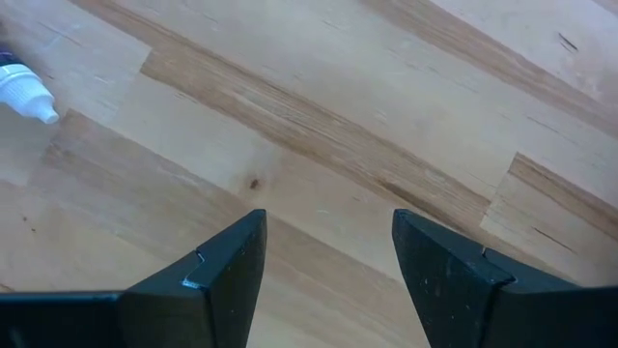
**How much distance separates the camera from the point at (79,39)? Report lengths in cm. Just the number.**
14.6

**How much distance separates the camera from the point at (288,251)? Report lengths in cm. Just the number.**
15.5

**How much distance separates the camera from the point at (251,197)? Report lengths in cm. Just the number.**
15.3

